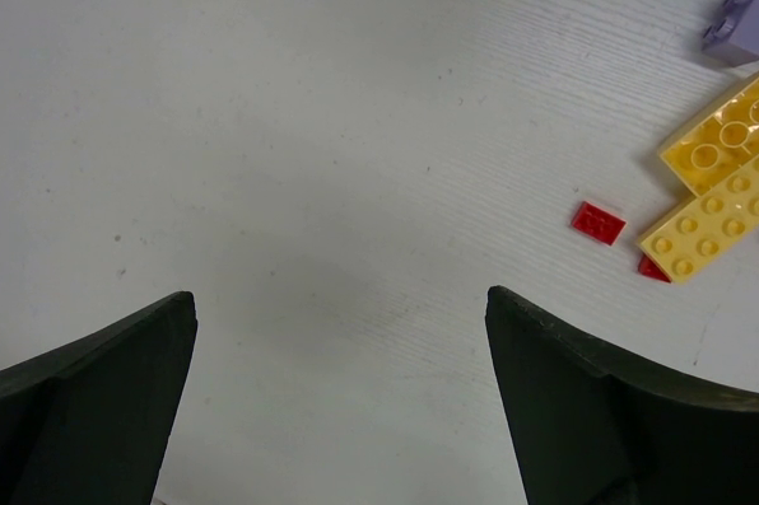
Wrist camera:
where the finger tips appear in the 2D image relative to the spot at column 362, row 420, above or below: above
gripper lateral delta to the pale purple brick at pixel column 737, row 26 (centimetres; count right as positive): 18
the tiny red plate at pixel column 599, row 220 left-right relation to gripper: right
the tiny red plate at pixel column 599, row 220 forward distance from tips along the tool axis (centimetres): 11
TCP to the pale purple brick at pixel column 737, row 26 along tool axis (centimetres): 14
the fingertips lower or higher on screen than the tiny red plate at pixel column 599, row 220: lower
